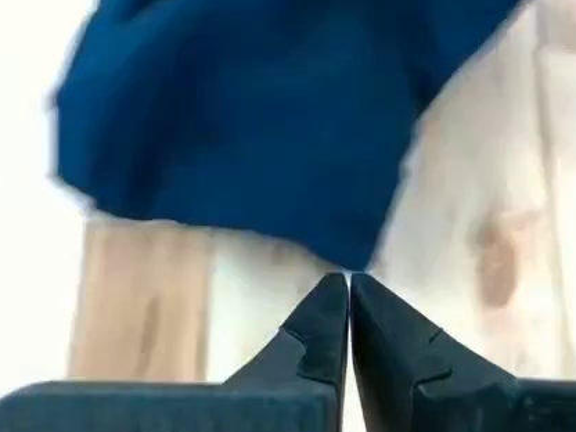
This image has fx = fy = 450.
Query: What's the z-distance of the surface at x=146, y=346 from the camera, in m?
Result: 0.150
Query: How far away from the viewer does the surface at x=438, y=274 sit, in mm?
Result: 169
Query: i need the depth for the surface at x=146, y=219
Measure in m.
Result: 0.157
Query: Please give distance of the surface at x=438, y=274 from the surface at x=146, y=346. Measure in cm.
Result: 10.8
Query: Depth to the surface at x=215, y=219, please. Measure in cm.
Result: 15.7
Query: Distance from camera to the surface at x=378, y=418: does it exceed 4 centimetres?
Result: Yes
